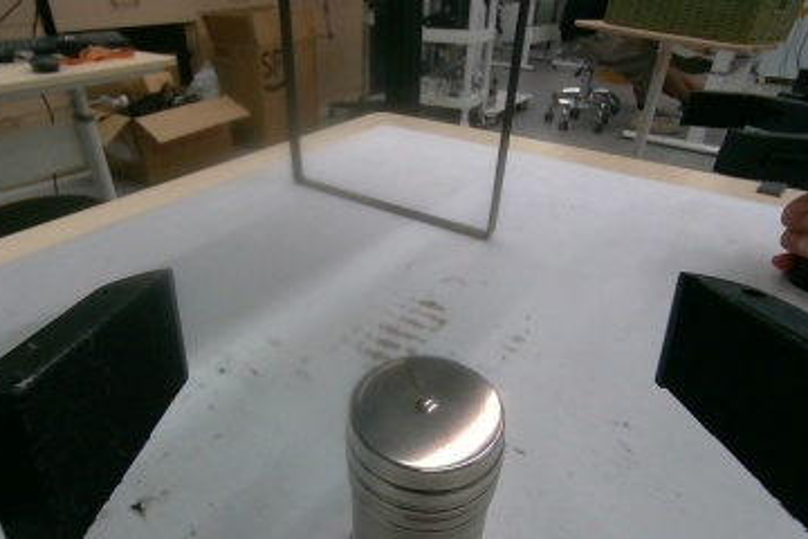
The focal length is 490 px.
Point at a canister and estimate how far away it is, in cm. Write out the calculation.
Position in the image: (427, 448)
Edge pixels: (346, 446), (503, 446)
Size in the image = 503 − 346 = 157 px
Actual size ≈ 3.8 cm
Distance from the camera = focal length × actual size / size in the image = 490 × 3.8 / 157 = 11.9 cm
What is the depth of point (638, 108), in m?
3.162
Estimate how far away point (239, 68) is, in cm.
237.4
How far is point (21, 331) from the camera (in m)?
0.274
